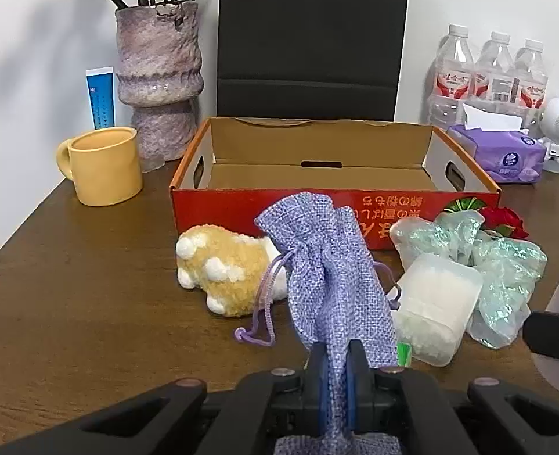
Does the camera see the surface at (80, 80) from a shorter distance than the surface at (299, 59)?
no
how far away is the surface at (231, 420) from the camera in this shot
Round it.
8 cm
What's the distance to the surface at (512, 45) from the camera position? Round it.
63 cm
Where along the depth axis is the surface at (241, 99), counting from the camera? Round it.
59 cm
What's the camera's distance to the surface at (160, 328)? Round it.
34 cm
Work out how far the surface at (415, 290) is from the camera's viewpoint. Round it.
31 cm
